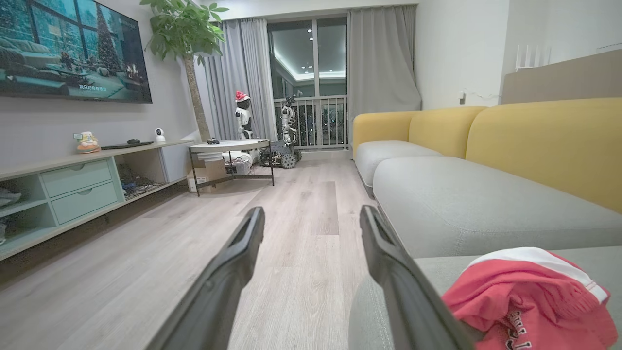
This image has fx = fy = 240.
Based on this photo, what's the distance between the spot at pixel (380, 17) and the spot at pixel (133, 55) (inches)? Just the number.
122.8
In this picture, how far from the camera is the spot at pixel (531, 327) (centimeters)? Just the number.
22.5
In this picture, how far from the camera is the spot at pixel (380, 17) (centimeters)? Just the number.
339.1
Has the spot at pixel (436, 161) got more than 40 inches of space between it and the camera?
yep
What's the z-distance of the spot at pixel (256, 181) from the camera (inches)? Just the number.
104.7
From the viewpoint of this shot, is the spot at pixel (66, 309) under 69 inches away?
yep
